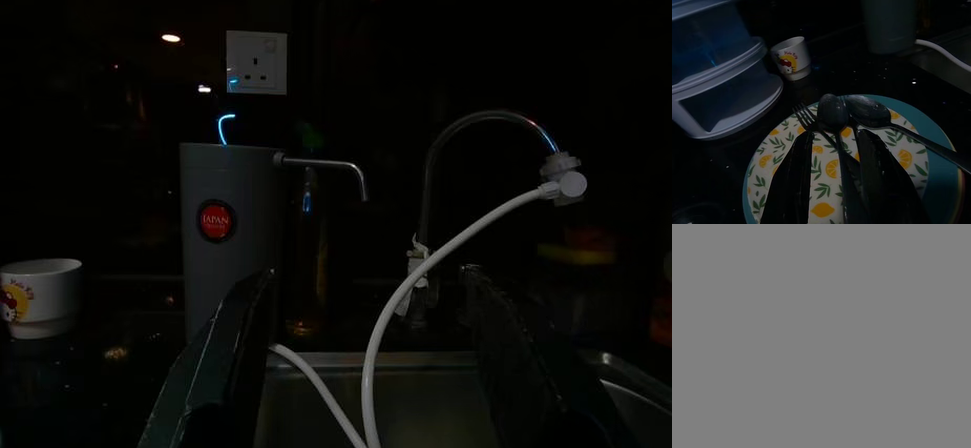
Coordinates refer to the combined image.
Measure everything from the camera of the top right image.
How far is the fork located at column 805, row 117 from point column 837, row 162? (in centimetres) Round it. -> about 10 cm
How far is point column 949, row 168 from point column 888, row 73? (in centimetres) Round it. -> about 24 cm
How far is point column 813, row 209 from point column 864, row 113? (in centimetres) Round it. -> about 13 cm
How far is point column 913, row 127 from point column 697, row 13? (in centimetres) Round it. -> about 33 cm
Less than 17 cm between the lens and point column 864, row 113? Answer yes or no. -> no
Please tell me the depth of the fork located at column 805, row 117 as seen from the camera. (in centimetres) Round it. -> about 28 cm
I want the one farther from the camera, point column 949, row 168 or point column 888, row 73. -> point column 888, row 73
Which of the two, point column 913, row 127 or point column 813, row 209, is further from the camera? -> point column 913, row 127
